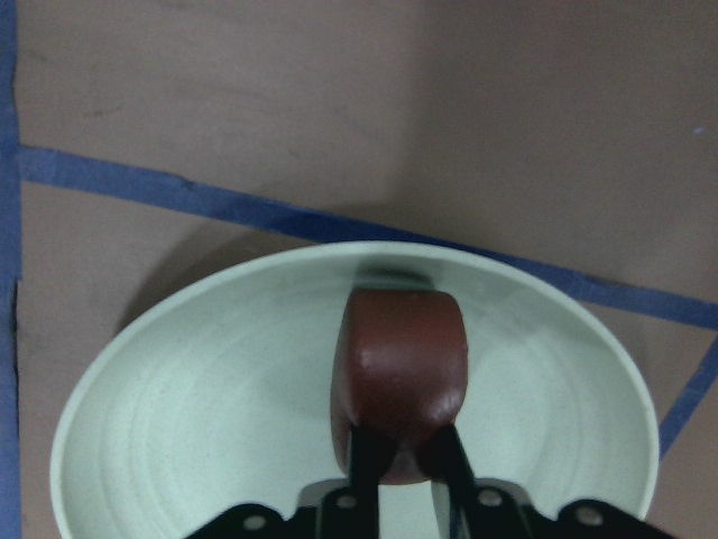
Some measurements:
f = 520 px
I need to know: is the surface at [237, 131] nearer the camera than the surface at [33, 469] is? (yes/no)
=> Yes
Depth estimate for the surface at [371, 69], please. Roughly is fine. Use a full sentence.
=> Relative to the camera, the surface at [371, 69] sits at a depth of 14 centimeters.
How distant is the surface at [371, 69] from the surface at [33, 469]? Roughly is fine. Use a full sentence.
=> The direct distance between the surface at [33, 469] and the surface at [371, 69] works out to 19 centimeters.
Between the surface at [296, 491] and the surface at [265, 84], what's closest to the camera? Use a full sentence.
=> Depth-wise, of the surface at [296, 491] and the surface at [265, 84], the nearer is the surface at [265, 84].
